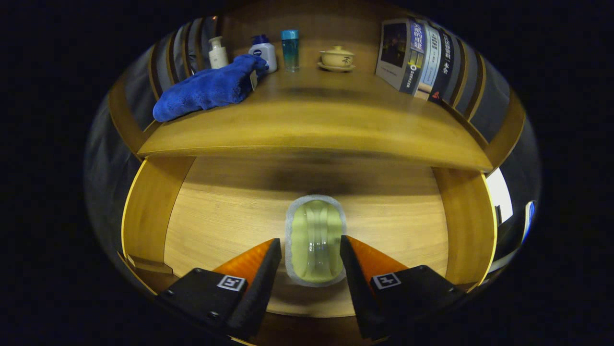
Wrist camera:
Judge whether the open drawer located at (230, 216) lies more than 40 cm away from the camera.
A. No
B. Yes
A.
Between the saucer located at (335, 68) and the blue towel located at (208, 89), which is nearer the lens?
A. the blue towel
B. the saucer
A.
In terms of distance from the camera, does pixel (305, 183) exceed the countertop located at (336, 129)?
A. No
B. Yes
B.
